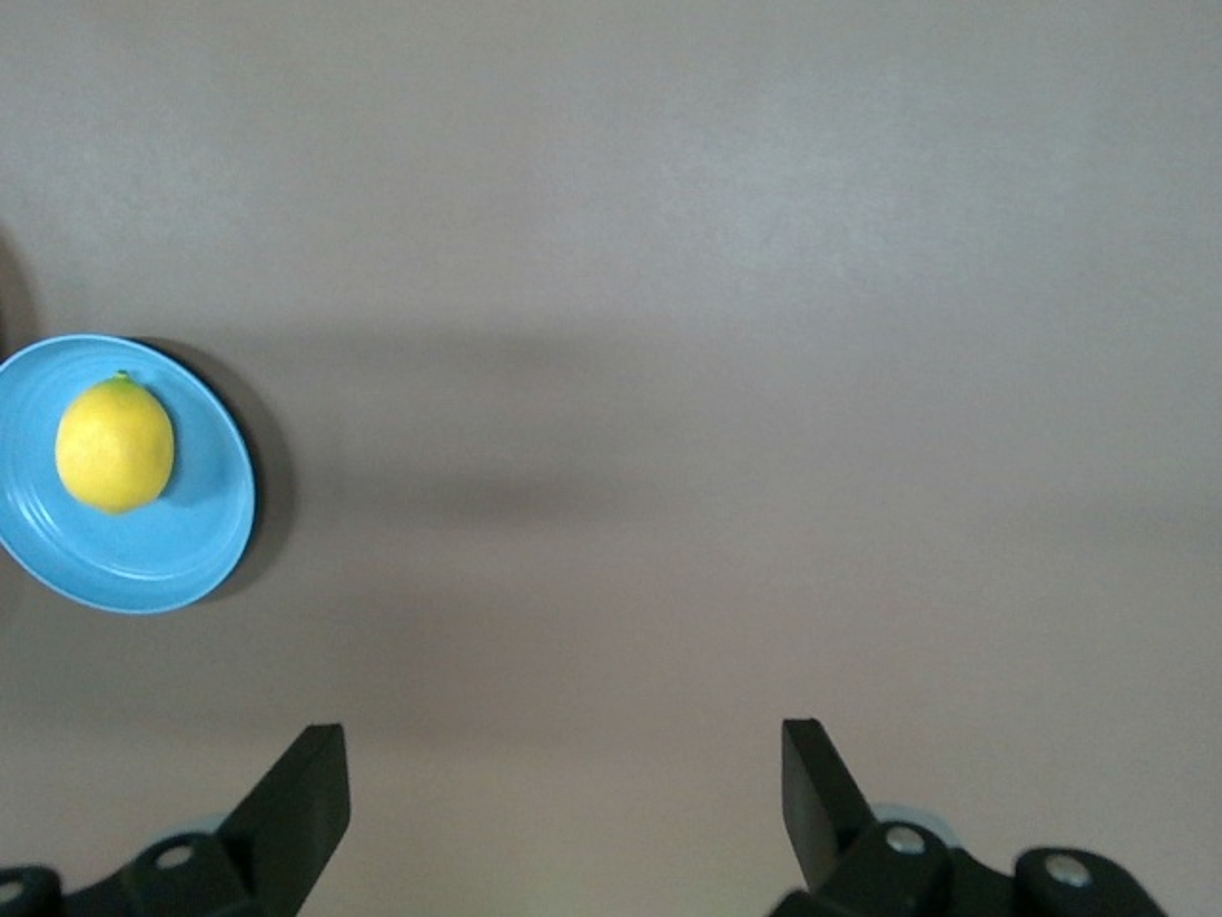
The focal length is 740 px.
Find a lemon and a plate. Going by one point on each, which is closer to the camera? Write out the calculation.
Lemon: pixel (115, 446), depth ≈ 46.0 cm
Plate: pixel (193, 545), depth ≈ 52.3 cm
Comparison: 46.0 < 52.3
Closer: lemon
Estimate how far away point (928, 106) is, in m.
0.44
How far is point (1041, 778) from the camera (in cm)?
55.2
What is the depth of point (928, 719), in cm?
54.3
